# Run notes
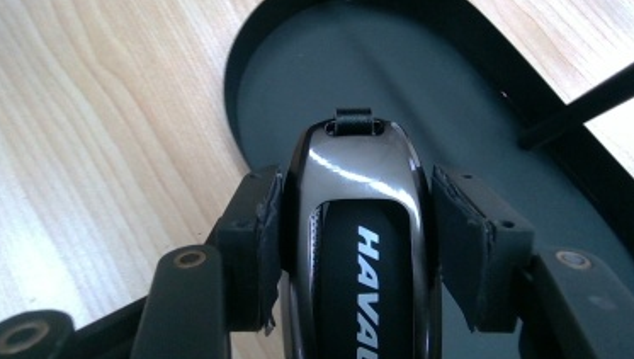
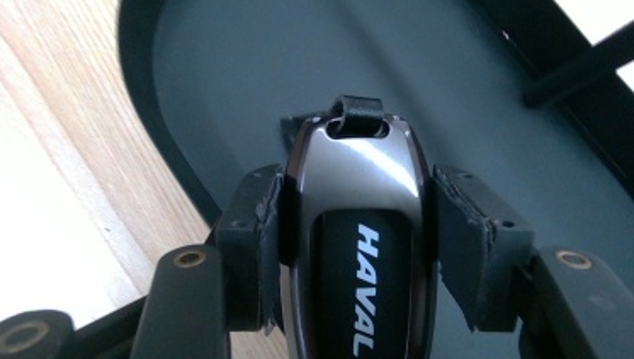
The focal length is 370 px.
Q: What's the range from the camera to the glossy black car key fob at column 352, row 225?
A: ~87mm.
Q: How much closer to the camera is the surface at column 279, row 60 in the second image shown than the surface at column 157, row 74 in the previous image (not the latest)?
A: 59mm.
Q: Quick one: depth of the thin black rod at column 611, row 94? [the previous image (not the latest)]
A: ~148mm.
